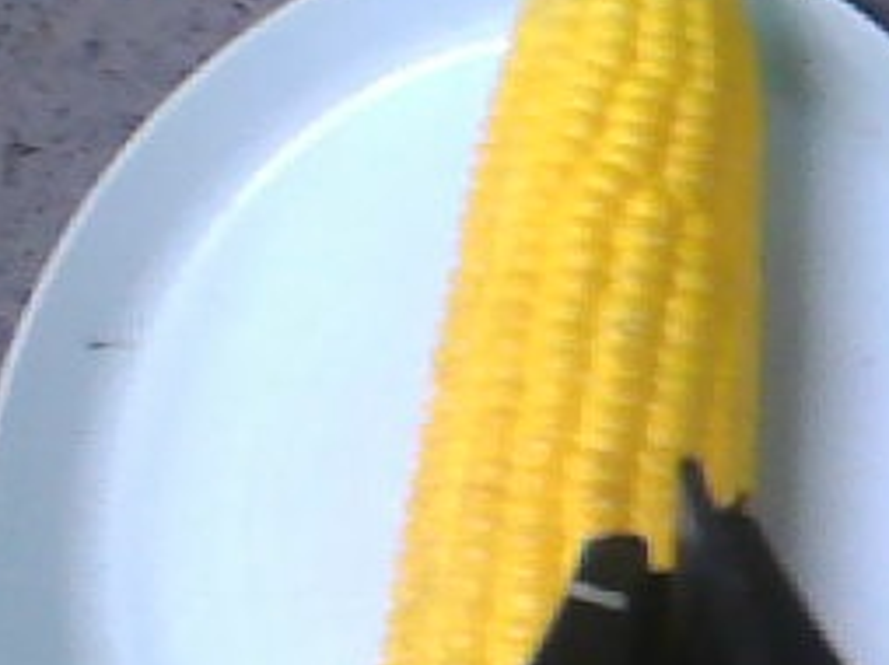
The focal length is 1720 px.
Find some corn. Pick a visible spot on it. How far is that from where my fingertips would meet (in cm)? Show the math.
Where the fingertips would meet: pixel (692, 659), depth: about 11.7 cm
Corn: pixel (600, 341), depth: about 23.8 cm
Forward = object depth - fingertip depth = 23.8 - 11.7 = 12.1 cm
Right of the fingertips: about -1.0 cm
Down from the fingertips: about -1.1 cm
Straight-line distance = sqrt(forward^2 + right^2 + down^2) = sqrt(12.1^2 + (-1.0)^2 + (-1.1)^2) = 12.2 cm
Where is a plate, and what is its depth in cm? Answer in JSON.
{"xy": [211, 393], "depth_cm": 30.6}
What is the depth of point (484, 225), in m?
0.252
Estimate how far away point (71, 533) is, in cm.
29.7
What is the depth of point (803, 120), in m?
0.282
